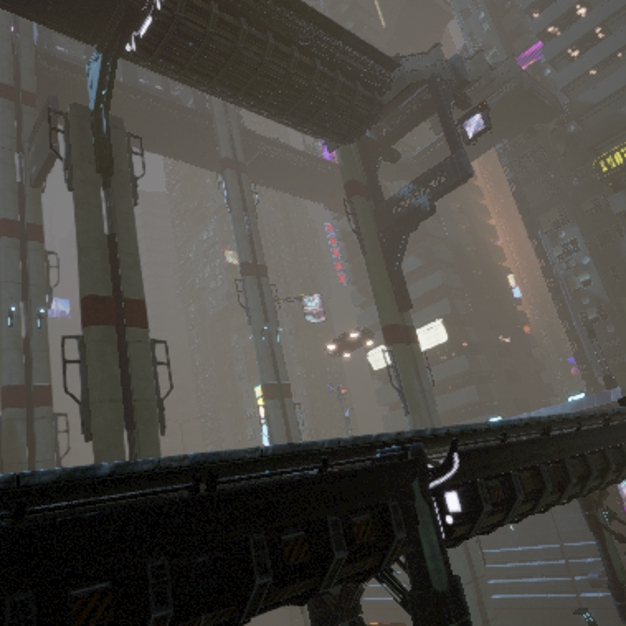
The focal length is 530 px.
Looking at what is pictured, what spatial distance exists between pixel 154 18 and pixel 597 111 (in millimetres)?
37758

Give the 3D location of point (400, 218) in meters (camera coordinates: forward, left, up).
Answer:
(29.09, -4.71, 5.11)

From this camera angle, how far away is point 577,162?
4655 centimetres

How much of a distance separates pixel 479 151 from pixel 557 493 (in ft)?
139

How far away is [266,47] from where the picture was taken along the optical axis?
2100 centimetres

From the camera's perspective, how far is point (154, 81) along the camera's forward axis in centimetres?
4330

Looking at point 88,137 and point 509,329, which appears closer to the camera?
point 88,137

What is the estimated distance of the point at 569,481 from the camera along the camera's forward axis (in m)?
12.6

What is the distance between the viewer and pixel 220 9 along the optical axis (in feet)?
65.0

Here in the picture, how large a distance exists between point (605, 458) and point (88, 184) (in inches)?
738

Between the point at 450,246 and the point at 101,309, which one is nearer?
the point at 101,309

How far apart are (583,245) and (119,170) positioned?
125 ft

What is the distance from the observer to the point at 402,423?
56.2 metres

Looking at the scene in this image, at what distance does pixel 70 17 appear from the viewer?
18.9 metres

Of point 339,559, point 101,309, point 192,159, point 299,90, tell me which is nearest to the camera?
point 339,559

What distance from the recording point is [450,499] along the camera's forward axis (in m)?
9.71

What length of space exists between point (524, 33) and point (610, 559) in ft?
159

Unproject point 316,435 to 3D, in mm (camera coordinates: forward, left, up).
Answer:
(71898, -318, -16741)

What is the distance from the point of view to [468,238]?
62165mm

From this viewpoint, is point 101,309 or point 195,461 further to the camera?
point 101,309

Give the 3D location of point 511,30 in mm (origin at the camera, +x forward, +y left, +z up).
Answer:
(52114, -18973, 27154)

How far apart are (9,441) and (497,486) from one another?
71.2 feet

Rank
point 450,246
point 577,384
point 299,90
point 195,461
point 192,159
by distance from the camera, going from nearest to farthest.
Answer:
point 195,461
point 299,90
point 192,159
point 450,246
point 577,384
